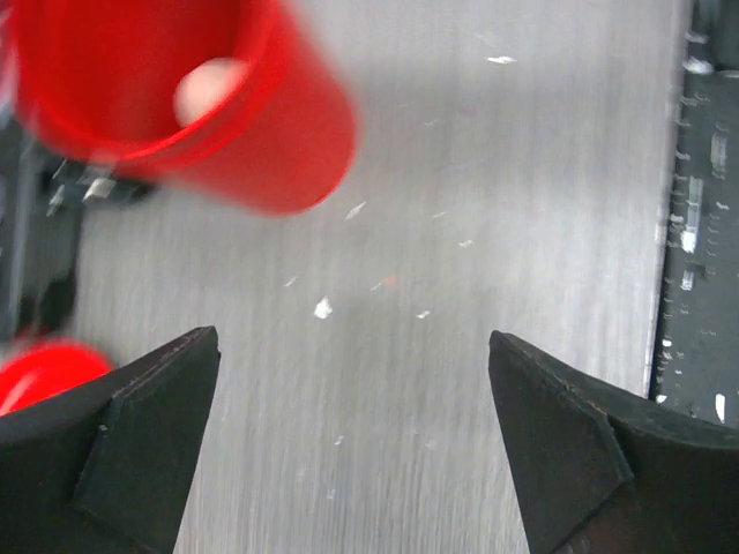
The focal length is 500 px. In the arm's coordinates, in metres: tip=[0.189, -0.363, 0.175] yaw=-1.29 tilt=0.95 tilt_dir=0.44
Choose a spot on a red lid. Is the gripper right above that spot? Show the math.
Red lid: at (59, 364)
Spot straight below the gripper: (415, 325)
Gap right in the picture ≈ -0.242 m
Gap up in the picture ≈ -0.027 m
Picture right, in the arm's axes = (cos(yaw), sin(yaw)) = (cos(-1.29), sin(-1.29)) = (0.277, -0.961)
Picture up, in the arm's axes = (-sin(yaw), cos(yaw)) = (0.961, 0.277)
Move = gap right * picture right + gap up * picture up = -0.242 * (0.277, -0.961) + (-0.027) * (0.961, 0.277) = (-0.093, 0.225) m
Target = tip + move = (0.189, -0.363) + (-0.093, 0.225) = (0.096, -0.138) m
Length of the move = sqrt((-0.093)^2 + 0.225^2) = 0.243 m
Lined up (within 0.02 m)? 0.243 >= 0.02, so no
